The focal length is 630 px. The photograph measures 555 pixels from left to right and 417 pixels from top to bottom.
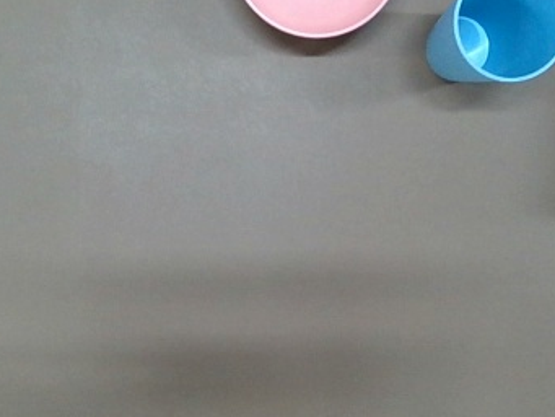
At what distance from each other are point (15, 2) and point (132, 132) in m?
0.148

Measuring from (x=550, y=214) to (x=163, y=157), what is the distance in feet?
1.133

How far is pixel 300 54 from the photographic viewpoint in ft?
1.791

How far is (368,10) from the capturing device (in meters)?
0.501

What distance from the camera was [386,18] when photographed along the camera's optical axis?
0.550 metres

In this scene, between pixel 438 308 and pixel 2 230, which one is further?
pixel 438 308

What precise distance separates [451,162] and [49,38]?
363 mm

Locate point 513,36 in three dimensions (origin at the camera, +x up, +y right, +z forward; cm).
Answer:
(13.6, 18.6, 51.6)

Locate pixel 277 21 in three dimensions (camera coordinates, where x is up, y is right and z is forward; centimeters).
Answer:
(14.6, -0.1, 50.0)

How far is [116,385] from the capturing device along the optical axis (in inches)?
21.73

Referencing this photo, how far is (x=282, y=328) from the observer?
0.561 meters

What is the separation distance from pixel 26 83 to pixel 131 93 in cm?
9.0

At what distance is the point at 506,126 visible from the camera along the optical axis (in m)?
0.566

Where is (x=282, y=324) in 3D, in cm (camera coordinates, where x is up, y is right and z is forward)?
(-10.4, 0.4, 56.1)

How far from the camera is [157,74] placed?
53.6 cm

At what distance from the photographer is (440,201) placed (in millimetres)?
565

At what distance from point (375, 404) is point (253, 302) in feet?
0.480

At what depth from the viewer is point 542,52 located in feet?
1.551

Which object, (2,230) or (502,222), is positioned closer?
(2,230)

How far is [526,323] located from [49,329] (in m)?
0.427
